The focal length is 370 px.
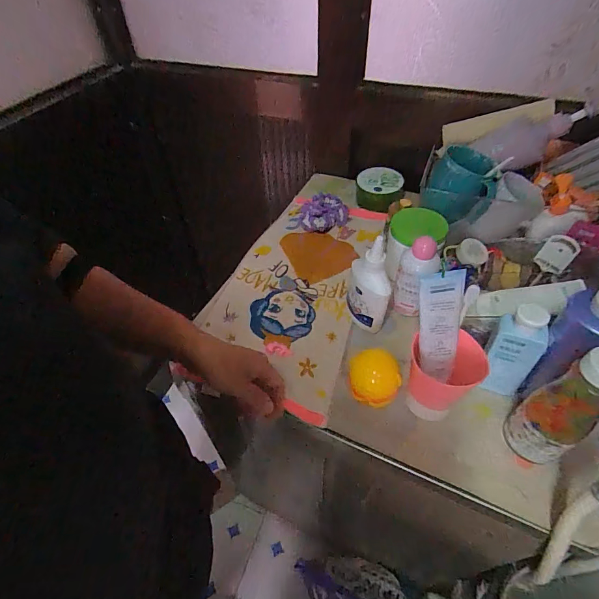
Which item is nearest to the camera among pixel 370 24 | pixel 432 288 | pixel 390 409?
pixel 432 288

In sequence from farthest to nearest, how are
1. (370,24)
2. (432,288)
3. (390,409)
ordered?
(370,24) > (390,409) > (432,288)

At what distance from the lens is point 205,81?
0.86 meters

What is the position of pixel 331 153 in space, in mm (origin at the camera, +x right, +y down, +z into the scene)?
(83, -378, 947)

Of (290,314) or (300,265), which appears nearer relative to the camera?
(290,314)

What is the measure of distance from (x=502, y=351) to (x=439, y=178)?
0.30 meters

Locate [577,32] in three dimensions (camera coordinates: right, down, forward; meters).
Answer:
(0.458, -0.440, 0.605)

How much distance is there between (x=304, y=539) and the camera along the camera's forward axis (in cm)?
111.2

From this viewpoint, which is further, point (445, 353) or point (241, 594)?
point (241, 594)

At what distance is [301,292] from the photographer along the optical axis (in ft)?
2.13

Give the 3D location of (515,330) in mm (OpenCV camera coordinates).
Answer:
(255, 36, 436)

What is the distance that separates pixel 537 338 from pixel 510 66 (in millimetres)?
656

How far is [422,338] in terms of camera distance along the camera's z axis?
17.49 inches

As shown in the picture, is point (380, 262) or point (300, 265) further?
point (300, 265)

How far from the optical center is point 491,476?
45.4 centimetres

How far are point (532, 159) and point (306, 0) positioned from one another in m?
0.46

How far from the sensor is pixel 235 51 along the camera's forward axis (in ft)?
2.46

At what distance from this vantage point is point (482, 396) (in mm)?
521

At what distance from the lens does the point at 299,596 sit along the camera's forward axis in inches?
40.64

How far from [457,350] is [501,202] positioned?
292 millimetres

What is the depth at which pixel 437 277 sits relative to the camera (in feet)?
1.36

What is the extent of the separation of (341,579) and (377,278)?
814mm

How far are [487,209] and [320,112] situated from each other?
467mm
